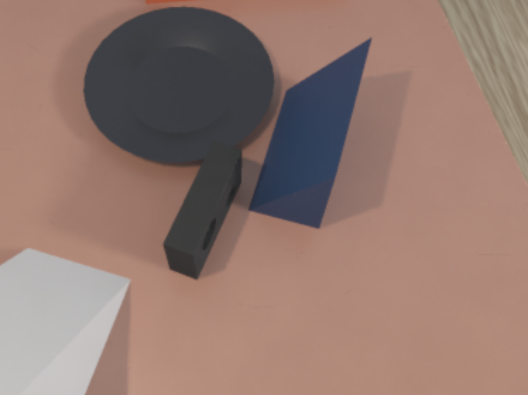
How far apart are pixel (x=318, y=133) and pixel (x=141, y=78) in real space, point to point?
18.8 centimeters

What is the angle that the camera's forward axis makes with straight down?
27°

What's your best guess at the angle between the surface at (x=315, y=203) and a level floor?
90°

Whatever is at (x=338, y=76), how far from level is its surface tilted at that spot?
56°

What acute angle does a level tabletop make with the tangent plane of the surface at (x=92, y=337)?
90°

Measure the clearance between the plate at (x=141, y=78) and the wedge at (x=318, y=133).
1.6 centimeters

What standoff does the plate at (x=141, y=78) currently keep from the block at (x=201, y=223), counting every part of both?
0.8 centimeters

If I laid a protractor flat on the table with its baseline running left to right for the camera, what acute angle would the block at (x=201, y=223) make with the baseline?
69°

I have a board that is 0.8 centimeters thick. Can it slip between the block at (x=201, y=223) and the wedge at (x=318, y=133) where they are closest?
Yes

